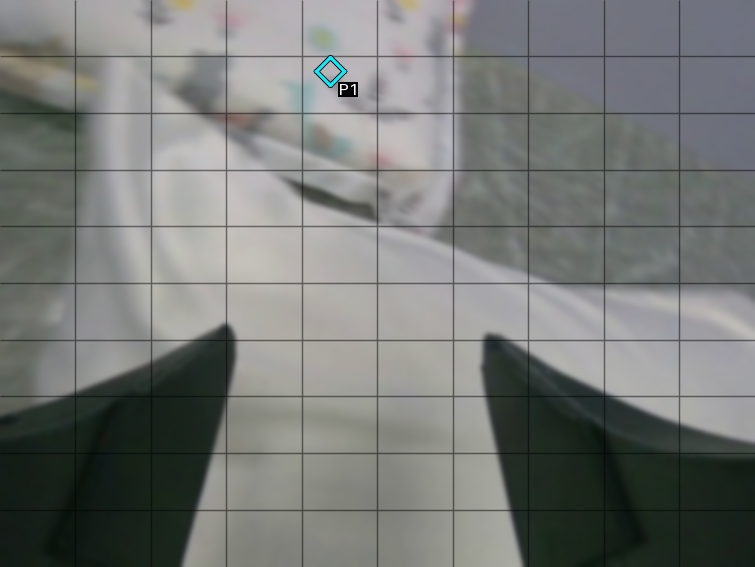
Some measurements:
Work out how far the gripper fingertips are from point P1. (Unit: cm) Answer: 29.7
